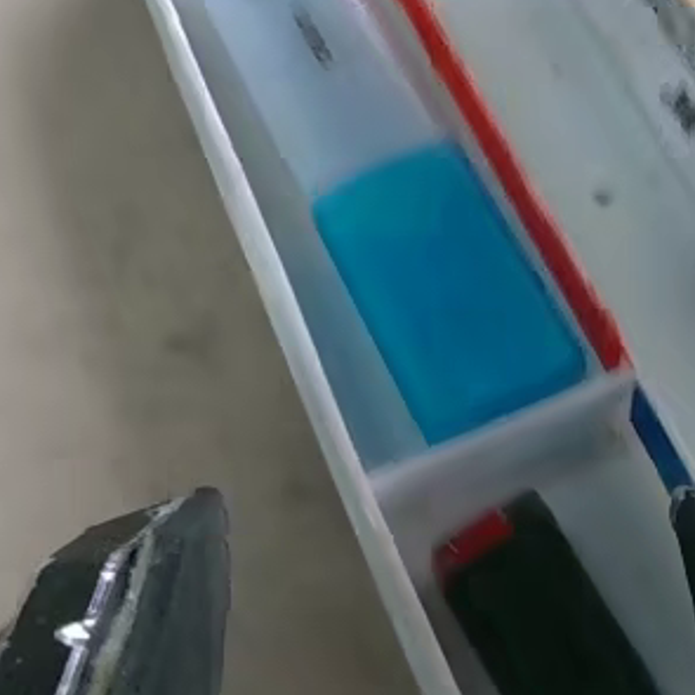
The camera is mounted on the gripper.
Q: I'd like to know the width of the light-blue cap @ column 439, row 316. In millimeters, please. Format: JSON
A: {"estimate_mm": 24}
